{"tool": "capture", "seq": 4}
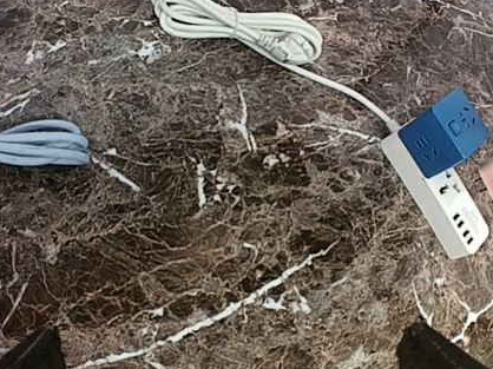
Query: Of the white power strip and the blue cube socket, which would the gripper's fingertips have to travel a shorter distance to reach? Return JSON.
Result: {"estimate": "blue cube socket"}
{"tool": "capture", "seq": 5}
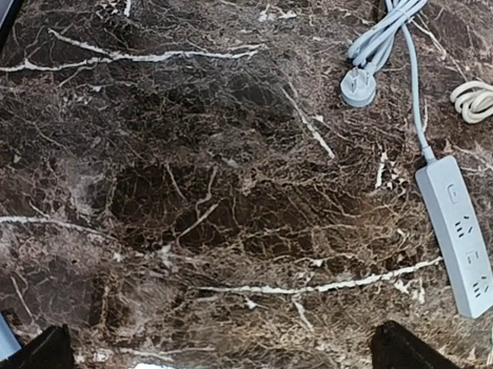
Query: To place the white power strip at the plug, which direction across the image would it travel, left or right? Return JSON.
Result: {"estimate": "left"}
